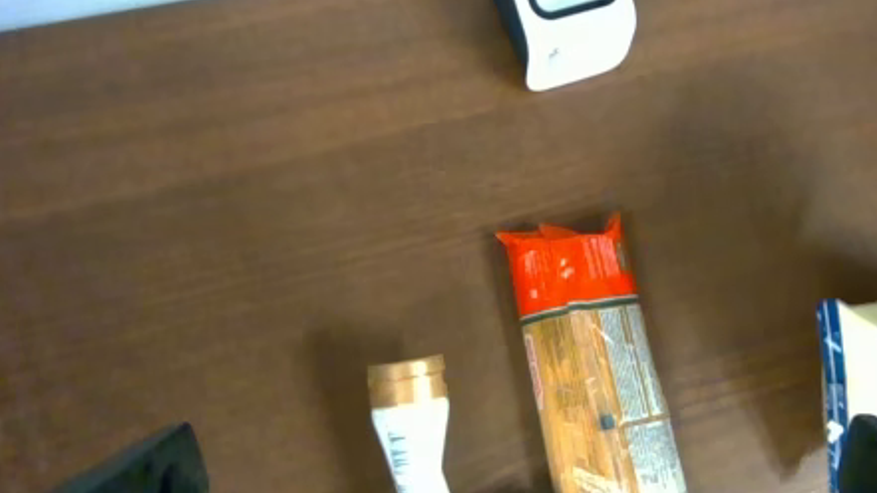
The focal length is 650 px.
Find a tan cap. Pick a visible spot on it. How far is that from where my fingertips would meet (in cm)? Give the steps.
Where the fingertips would meet: at (521, 456), depth ≈ 9.5 cm
Tan cap: at (408, 382), depth ≈ 38.9 cm
Ahead = object depth - fingertip depth = 38.9 - 9.5 = 29.4 cm
Right of the fingertips ≈ -7.1 cm
Down from the fingertips ≈ 5.9 cm
Distance = sqrt(ahead^2 + right^2 + down^2) = sqrt(29.4^2 + (-7.1)^2 + 5.9^2) = 30.8 cm
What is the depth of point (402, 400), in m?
0.385
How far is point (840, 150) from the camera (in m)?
0.550
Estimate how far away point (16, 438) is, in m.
0.396
